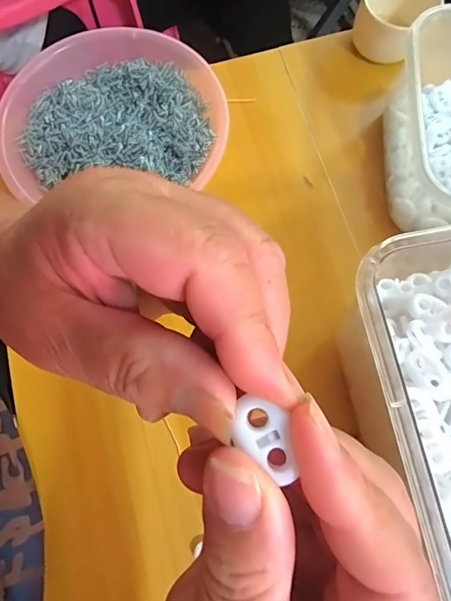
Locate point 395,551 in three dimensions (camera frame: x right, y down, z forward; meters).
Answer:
(0.037, 0.054, 0.092)

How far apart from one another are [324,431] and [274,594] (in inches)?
1.53

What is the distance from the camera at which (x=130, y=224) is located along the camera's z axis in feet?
0.303

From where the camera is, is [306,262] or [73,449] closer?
[73,449]

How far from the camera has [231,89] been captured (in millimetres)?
369

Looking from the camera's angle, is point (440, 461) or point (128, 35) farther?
point (128, 35)

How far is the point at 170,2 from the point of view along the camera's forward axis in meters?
0.634

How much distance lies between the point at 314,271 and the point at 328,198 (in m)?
0.064

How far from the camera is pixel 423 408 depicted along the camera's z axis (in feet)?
0.628

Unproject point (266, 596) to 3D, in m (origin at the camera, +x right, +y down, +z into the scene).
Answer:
(0.009, 0.066, 0.096)

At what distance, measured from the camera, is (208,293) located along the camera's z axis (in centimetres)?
9.2

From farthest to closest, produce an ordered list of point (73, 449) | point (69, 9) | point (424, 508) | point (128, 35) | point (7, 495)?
point (69, 9) → point (128, 35) → point (73, 449) → point (7, 495) → point (424, 508)

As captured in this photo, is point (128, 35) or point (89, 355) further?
point (128, 35)

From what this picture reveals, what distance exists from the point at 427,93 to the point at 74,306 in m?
0.365

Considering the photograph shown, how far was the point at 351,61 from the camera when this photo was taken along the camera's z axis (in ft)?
1.242

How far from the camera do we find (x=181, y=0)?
0.633 metres

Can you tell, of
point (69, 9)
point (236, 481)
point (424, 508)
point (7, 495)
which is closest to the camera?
point (236, 481)

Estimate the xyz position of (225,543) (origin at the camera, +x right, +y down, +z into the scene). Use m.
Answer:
(0.000, 0.056, 0.097)

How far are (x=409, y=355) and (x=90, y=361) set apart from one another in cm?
15.5

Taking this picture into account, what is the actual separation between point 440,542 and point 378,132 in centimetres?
32.1

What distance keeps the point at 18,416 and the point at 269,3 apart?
2.368 ft

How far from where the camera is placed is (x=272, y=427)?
0.327 feet

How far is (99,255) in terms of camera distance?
99mm
